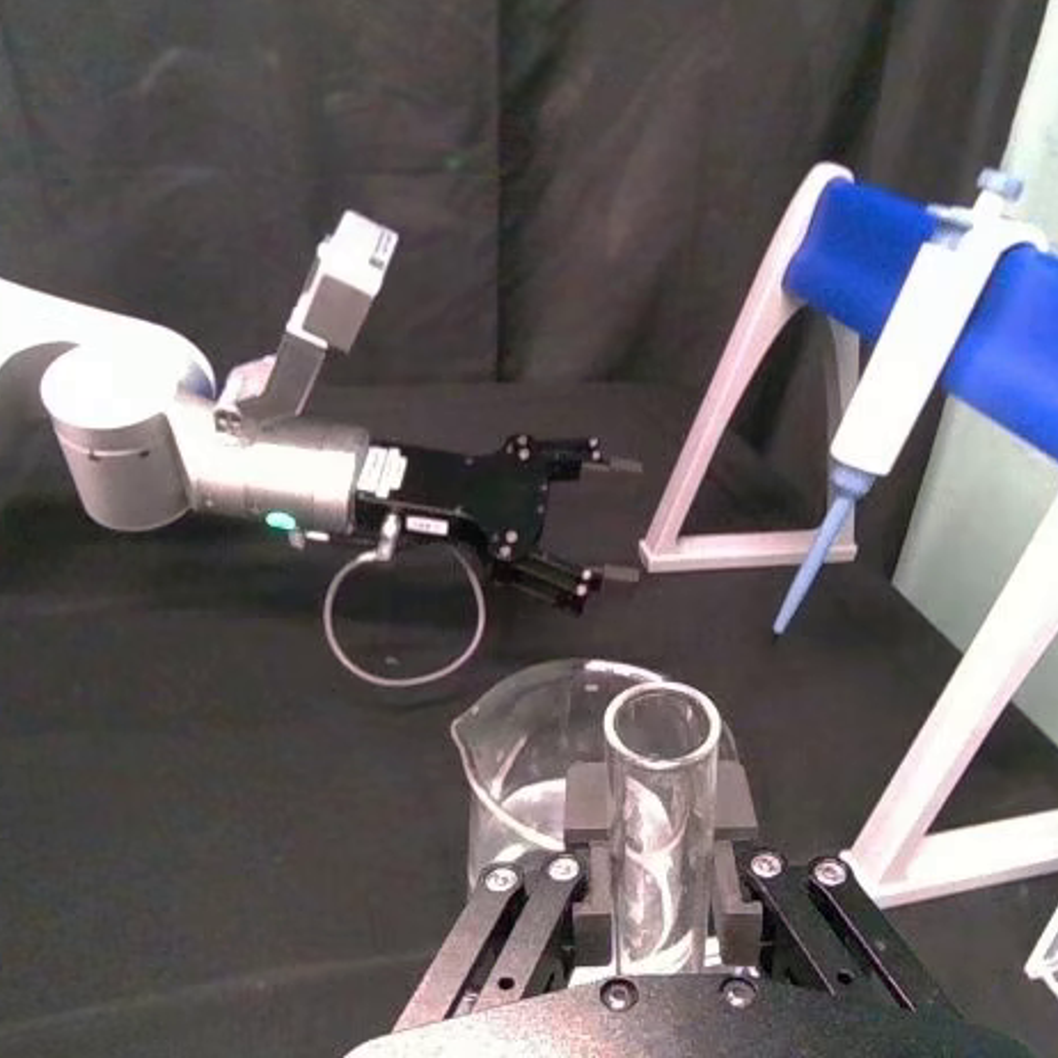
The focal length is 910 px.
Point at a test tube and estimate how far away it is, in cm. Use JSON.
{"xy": [662, 727], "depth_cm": 14.5}
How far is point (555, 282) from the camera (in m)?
0.876
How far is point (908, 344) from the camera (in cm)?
39.7
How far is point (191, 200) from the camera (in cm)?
76.7
